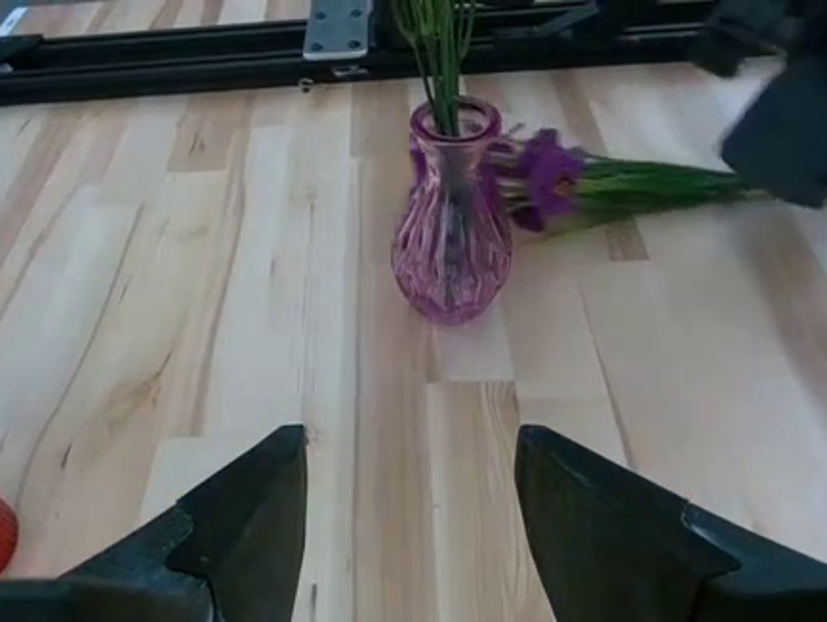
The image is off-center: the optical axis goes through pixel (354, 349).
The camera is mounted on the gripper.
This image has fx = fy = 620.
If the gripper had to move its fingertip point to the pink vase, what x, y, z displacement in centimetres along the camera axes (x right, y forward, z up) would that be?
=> (3.5, 18.0, 6.5)
